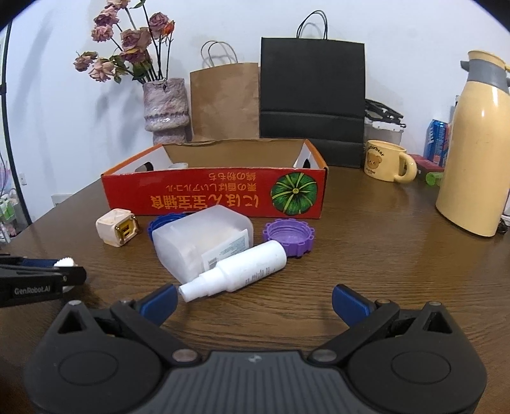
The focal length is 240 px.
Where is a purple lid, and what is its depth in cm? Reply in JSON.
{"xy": [288, 236], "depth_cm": 24.7}
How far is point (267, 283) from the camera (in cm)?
21.2
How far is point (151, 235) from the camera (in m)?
0.257
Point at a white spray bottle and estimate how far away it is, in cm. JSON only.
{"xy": [242, 271], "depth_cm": 19.4}
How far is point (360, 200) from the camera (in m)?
0.372
